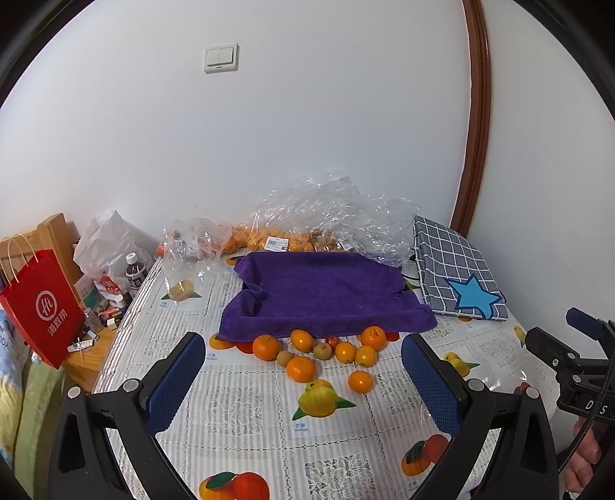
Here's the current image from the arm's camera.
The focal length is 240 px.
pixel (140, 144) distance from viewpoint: 492 mm
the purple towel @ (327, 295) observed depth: 473 mm
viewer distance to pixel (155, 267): 521 mm
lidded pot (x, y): Lidded pot not found
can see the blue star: Yes
